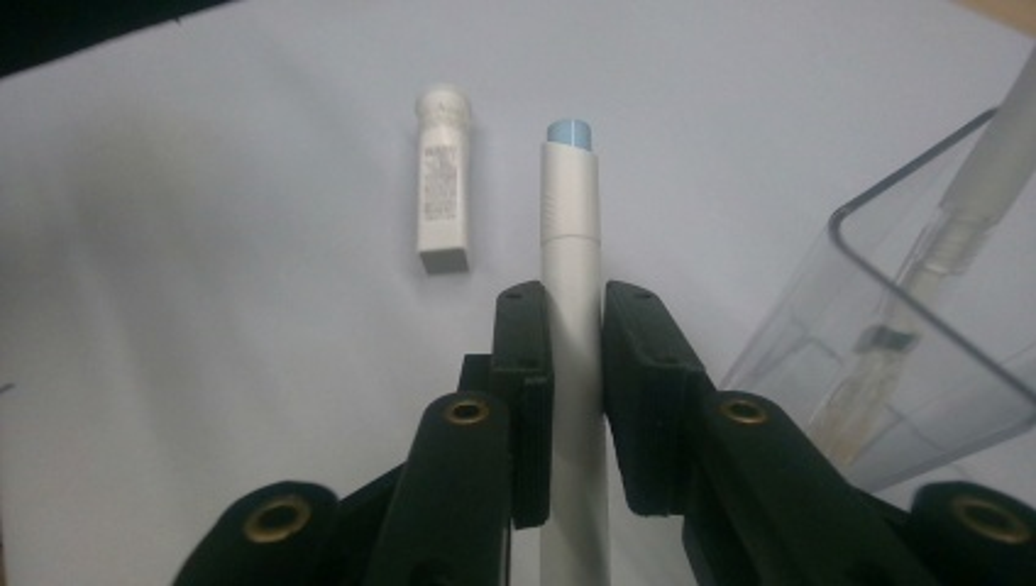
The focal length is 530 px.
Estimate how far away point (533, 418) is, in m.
0.071
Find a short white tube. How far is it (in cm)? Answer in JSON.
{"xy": [441, 184], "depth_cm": 21.6}
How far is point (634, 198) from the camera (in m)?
0.237
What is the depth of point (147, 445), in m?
0.183
